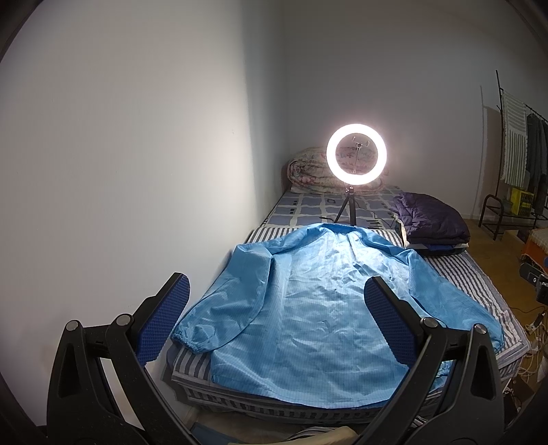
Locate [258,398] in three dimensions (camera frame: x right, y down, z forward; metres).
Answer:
(-0.028, 0.344, 0.303)

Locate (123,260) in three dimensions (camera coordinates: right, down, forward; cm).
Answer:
(-26.0, 7.2, 30.2)

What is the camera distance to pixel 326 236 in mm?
834

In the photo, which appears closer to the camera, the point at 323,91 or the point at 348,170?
the point at 348,170

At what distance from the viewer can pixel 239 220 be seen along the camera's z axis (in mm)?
843

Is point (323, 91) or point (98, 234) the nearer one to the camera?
point (98, 234)

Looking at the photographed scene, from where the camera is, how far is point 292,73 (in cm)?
148.9

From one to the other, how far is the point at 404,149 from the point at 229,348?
1.996 meters

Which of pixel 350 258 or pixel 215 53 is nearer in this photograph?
pixel 215 53

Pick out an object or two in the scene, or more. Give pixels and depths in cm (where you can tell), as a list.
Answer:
- tripod [352,210]: 96.4 cm
- striped bed [458,277]
- large light blue jacket [308,307]: 50.6 cm
- rolled quilt [308,171]: 151.1 cm

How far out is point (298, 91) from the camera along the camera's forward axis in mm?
1558

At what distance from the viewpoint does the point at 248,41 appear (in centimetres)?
74.1

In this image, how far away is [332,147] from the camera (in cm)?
87.4

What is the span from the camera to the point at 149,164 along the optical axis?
1.178ft

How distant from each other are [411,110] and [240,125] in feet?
5.494

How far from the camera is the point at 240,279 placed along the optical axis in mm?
641

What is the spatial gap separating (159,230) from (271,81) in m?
1.171

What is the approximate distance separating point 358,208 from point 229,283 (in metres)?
0.974
